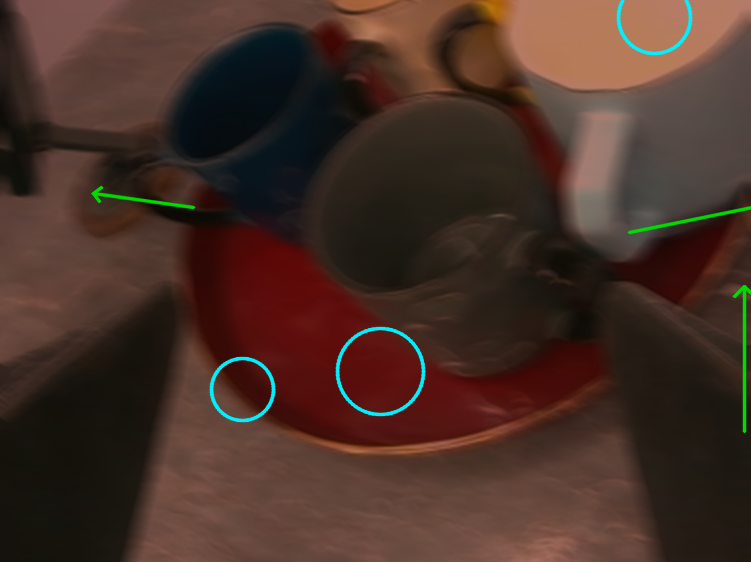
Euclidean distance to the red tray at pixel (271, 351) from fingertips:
24 centimetres.
